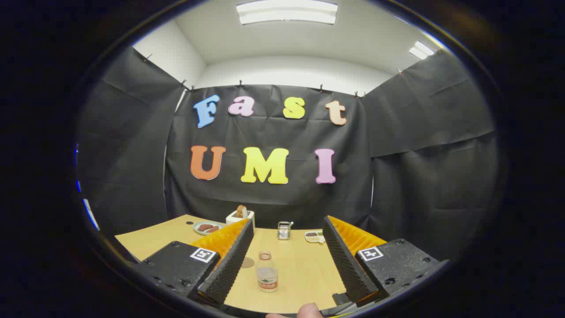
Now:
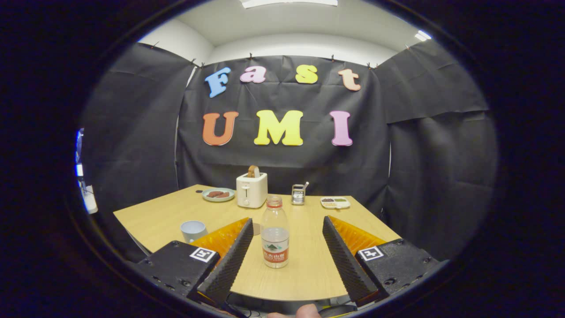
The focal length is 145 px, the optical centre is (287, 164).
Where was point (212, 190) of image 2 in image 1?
[202, 223]
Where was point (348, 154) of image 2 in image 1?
[331, 190]
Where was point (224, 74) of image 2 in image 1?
[212, 103]
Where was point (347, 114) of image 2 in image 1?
[331, 151]
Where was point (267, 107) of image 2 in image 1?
[254, 143]
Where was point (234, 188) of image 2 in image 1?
[223, 223]
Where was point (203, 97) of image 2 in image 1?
[192, 126]
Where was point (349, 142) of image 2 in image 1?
[333, 179]
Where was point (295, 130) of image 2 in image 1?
[280, 169]
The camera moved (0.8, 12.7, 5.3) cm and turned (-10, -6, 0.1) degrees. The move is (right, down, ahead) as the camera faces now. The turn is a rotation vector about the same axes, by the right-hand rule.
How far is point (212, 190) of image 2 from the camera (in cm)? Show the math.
Match in image 1: (202, 223)
Lens distortion: too large to triangulate
Estimated depth ≈ 78.0 cm
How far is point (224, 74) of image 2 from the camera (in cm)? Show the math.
Match in image 1: (212, 103)
Lens distortion: too large to triangulate
Estimated depth ≈ 108.9 cm
